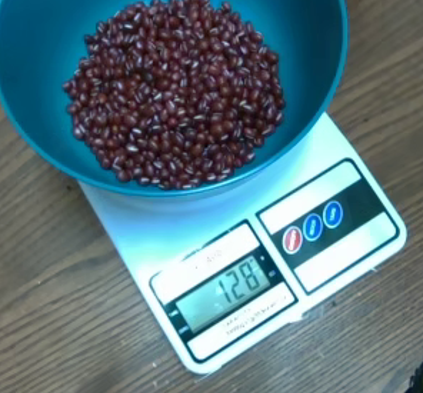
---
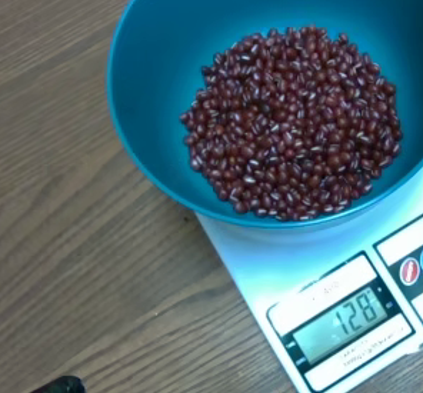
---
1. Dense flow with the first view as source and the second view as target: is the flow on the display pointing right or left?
right
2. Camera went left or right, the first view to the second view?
left
